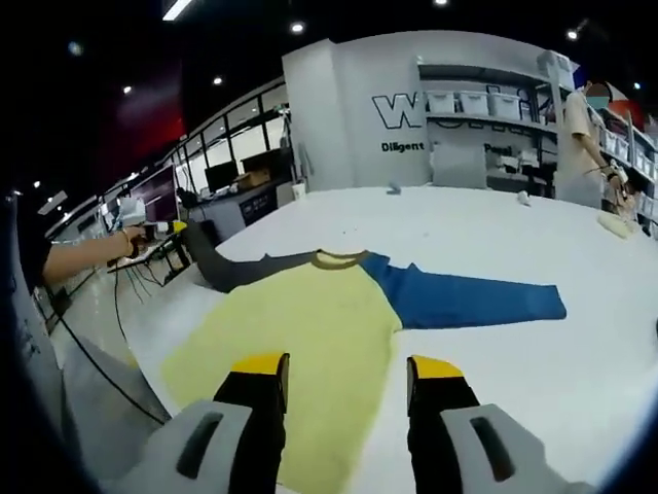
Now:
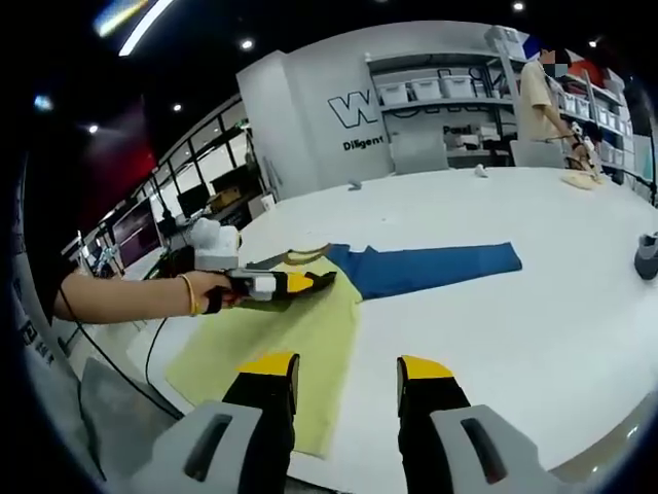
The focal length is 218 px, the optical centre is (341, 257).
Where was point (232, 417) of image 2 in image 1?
on the gripper
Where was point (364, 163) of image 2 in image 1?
[401, 167]
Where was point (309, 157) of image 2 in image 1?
[346, 152]
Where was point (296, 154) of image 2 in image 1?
[333, 147]
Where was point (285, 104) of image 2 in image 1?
[328, 94]
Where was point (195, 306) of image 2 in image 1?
moved
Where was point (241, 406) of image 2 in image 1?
on the gripper
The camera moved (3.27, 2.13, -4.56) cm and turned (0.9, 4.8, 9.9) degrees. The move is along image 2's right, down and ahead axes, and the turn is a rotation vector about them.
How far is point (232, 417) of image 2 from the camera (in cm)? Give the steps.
Same point in image 1: it moves with the camera, so can't triangulate
Depth ≈ 4.9 cm
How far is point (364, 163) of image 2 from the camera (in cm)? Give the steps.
Same point in image 1: (401, 167)
Lens distortion: too large to triangulate
Depth ≈ 260.9 cm
